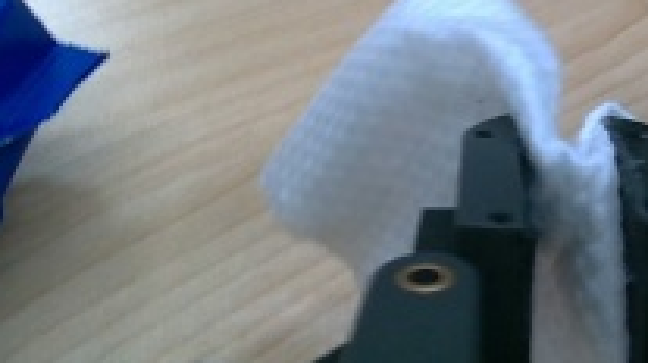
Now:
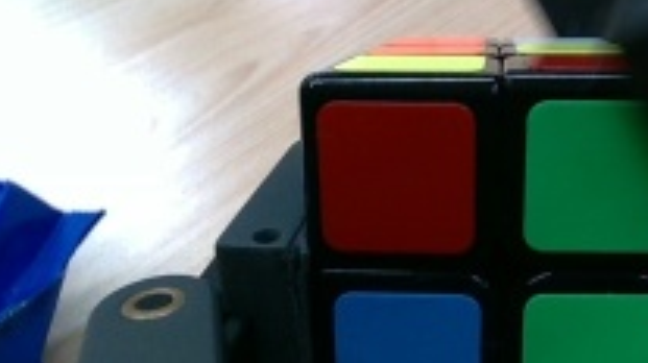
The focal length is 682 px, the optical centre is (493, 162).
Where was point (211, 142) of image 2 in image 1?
[222, 9]
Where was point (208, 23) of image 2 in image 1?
out of view
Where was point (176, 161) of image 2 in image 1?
[179, 18]
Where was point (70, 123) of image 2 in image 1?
out of view
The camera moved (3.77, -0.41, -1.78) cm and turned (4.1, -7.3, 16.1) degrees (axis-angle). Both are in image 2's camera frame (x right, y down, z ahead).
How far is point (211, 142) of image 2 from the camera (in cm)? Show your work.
In image 1: (222, 9)
Lens distortion: small
With the camera's turn undone = (222, 9) rotated by (-4.1, 7.3, -16.1) degrees = (296, 129)
Shift in x = 296 - 211 = 85 px
Pixels from centre = 296 - 493 = -197 px
Depth = (focal length * move right - pixels from centre * move ahead) / shift = (682 * 3.77 - (-197) * (-1.78)) / 85 = (2571.14 - 350.66) / 85 = 2220.48 / 85 = 26.1 cm
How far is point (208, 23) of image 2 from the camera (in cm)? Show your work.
In image 1: out of view, so can't triangulate
Depth by eye: about 33.3 cm
